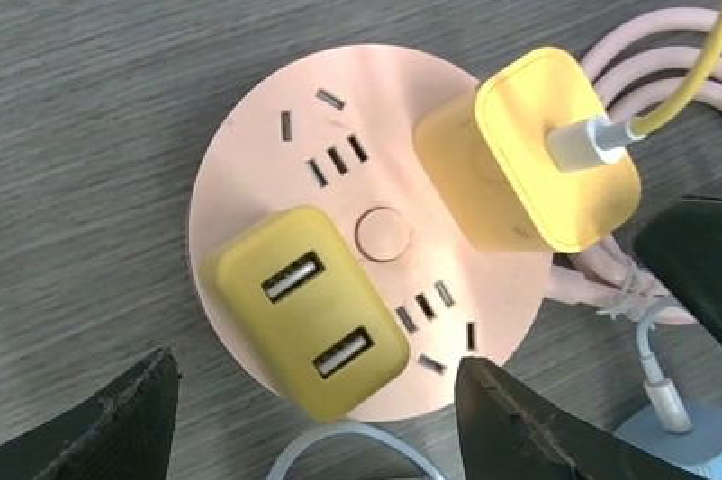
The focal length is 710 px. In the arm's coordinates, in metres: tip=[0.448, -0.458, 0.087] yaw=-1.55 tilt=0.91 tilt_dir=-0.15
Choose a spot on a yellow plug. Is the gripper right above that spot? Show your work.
Yellow plug: at (290, 281)
Going straight down, the gripper lands at: (320, 369)
Offset right in the image ~ -0.006 m
Offset up in the image ~ 0.019 m
Image right, in the arm's axes = (cos(yaw), sin(yaw)) = (cos(-1.55), sin(-1.55)) = (0.021, -1.000)
Image up, in the arm's axes = (-sin(yaw), cos(yaw)) = (1.000, 0.021)
Move = offset right * image right + offset up * image up = -0.006 * (0.021, -1.000) + 0.019 * (1.000, 0.021) = (0.019, 0.006) m
Goal = tip + move = (0.448, -0.458) + (0.019, 0.006) = (0.467, -0.452) m
Distance to move = sqrt(0.019**2 + 0.006**2) = 0.01992 m
Lined up (within 0.02 m)? 0.01992 < 0.02, so yes
